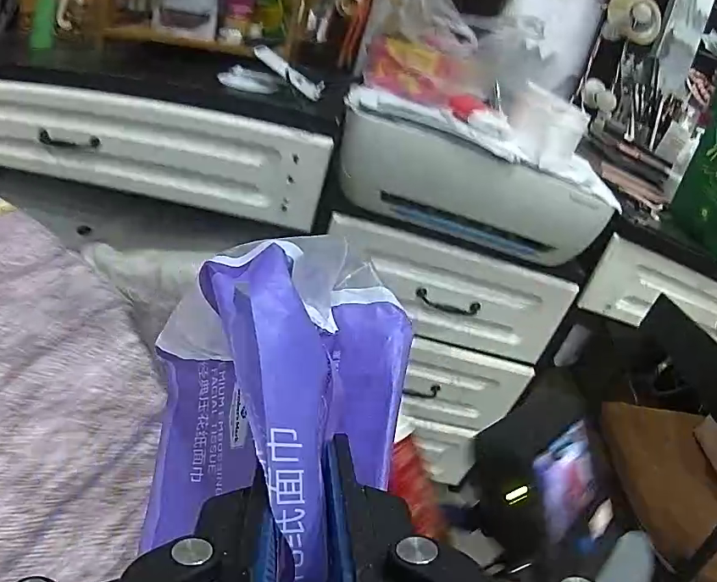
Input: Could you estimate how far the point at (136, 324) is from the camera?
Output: ~0.294 metres
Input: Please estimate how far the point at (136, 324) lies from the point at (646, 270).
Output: ~0.814 metres
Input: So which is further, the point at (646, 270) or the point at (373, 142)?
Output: the point at (646, 270)
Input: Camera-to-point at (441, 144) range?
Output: ~0.652 metres
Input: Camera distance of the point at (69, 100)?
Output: ~0.646 metres
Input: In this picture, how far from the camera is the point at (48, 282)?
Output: ~0.298 metres
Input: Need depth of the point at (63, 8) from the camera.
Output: ~0.784 metres
